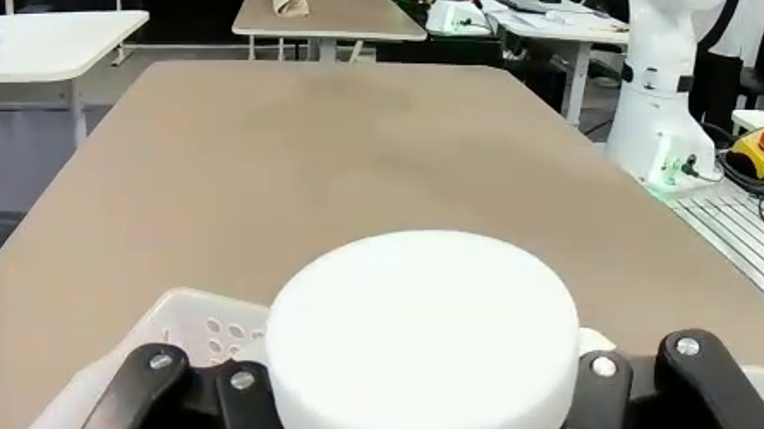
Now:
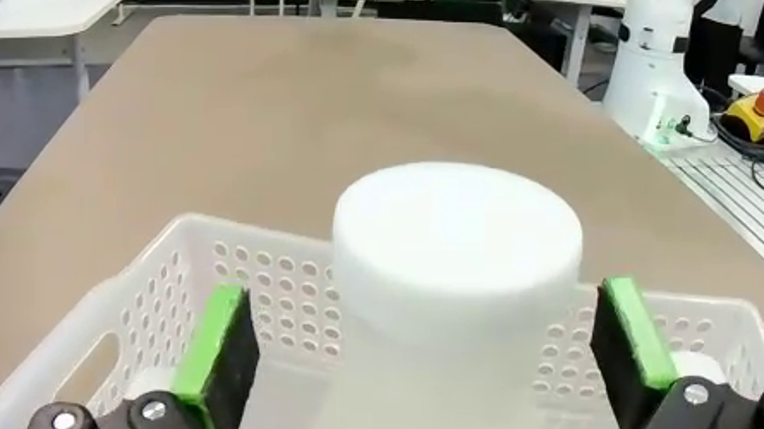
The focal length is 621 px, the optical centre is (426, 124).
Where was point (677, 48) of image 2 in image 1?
[681, 88]
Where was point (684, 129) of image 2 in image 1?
[690, 169]
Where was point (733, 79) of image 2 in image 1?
[737, 114]
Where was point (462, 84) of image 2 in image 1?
[464, 131]
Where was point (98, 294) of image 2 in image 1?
[86, 373]
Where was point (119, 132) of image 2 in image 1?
[113, 185]
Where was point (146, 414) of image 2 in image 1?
on the gripper
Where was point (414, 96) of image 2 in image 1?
[415, 145]
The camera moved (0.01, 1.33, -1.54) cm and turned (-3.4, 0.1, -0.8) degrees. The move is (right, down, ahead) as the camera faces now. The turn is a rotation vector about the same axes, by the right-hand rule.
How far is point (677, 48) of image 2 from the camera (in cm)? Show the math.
In image 1: (681, 88)
Lens distortion: too large to triangulate
Depth by eye: about 91.6 cm
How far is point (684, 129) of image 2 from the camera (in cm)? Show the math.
In image 1: (690, 169)
Lens distortion: too large to triangulate
Depth by eye: about 93.8 cm
